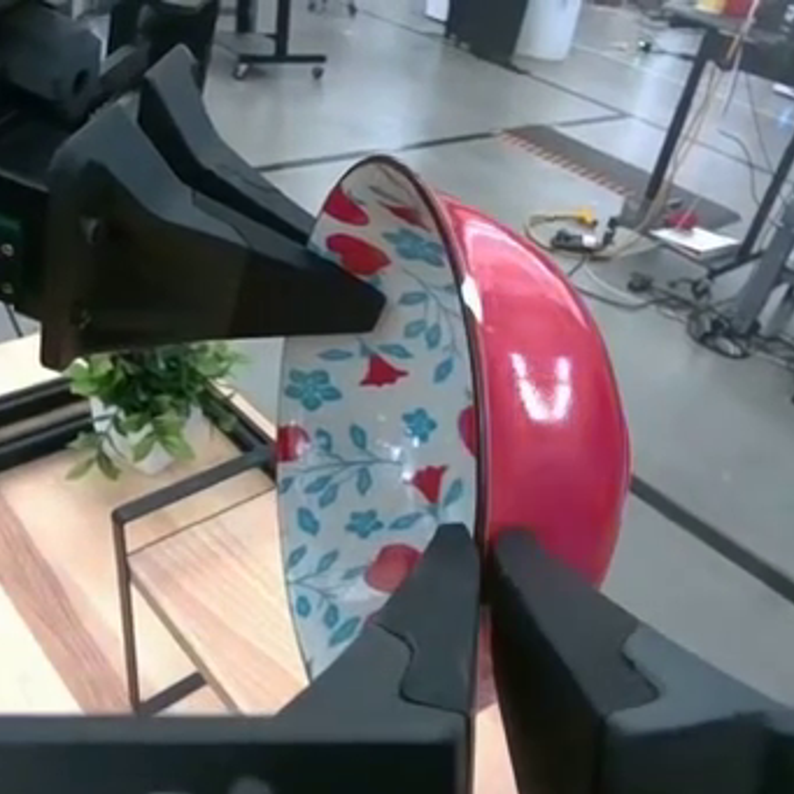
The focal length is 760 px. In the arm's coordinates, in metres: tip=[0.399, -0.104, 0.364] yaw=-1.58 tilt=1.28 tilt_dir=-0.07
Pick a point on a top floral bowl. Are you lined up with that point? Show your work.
Top floral bowl: at (455, 427)
Where the gripper would land if it went straight down: (480, 551)
Gap right in the picture ≈ 0.007 m, ignoring height (the point only appears left of the landing spot because of the viewpoint)
Gap up in the picture ≈ 0.074 m
Picture right, in the arm's axes = (cos(yaw), sin(yaw)) = (cos(-1.58), sin(-1.58)) = (-0.009, -1.000)
Picture up, in the arm's axes = (-sin(yaw), cos(yaw)) = (1.000, -0.009)
Move = gap right × picture right + gap up × picture up = 0.007 × (-0.009, -1.000) + 0.074 × (1.000, -0.009) = (0.074, -0.008) m
Target = tip + move = (0.399, -0.104) + (0.074, -0.008) = (0.473, -0.112) m
Length of the move = √(0.074² + (-0.008)²) = 0.074 m
Lined up (within 0.02 m)? 0.074 ≥ 0.02, so no
